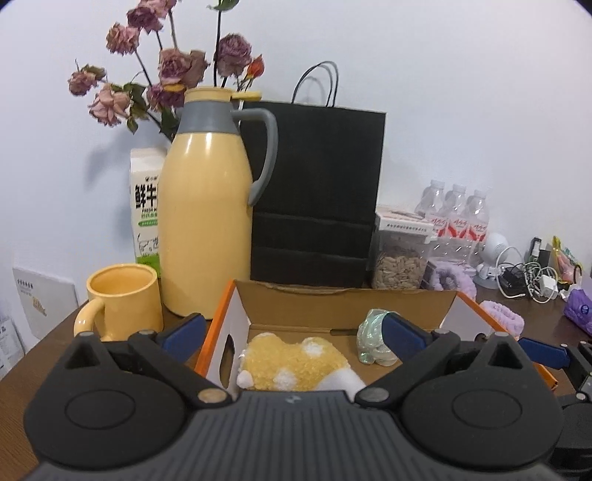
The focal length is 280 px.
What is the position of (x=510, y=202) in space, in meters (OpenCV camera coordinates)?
(0.575, -0.119, 0.563)

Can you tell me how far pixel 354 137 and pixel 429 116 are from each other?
238mm

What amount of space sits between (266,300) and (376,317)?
13.8 cm

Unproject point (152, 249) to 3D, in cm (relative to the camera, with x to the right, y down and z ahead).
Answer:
(-24.7, 0.4, 43.9)

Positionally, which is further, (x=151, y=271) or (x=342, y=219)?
(x=342, y=219)

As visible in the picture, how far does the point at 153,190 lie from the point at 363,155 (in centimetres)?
35.8

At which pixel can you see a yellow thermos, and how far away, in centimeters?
(207, 207), 32.5 centimeters

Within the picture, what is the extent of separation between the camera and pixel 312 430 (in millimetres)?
48

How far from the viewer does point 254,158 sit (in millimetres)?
463

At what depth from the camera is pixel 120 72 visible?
48.5 cm

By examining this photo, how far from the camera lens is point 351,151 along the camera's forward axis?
443 mm

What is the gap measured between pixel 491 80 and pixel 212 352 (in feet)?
2.637

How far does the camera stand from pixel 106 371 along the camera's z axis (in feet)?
0.191

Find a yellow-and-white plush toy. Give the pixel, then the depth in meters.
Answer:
[296, 365], 0.217 meters

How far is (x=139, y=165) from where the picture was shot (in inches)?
15.61

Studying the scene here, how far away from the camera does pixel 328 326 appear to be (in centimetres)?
36.3

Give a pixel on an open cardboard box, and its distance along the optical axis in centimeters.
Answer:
(333, 296), 34.7 centimeters

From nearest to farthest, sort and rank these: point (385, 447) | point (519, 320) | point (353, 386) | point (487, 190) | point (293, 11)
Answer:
point (385, 447) → point (353, 386) → point (519, 320) → point (293, 11) → point (487, 190)

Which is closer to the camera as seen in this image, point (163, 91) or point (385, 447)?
point (385, 447)

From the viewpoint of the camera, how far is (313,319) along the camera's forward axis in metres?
0.358
